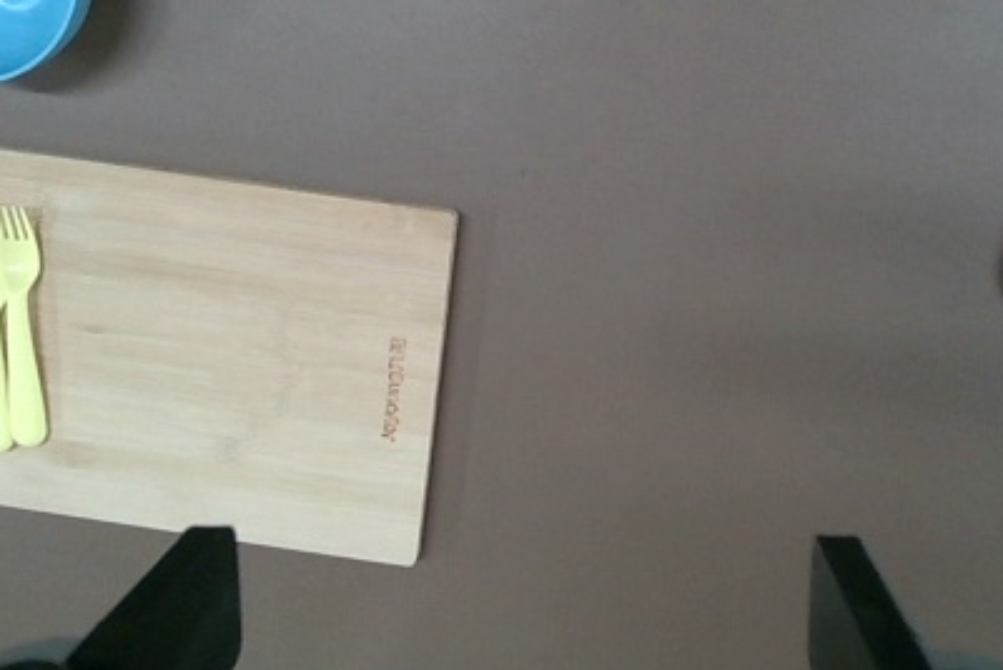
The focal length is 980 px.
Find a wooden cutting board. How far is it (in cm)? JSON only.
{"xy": [241, 337], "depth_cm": 61.7}
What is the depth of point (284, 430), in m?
0.628
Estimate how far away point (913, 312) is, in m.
0.618
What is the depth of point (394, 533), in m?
0.640
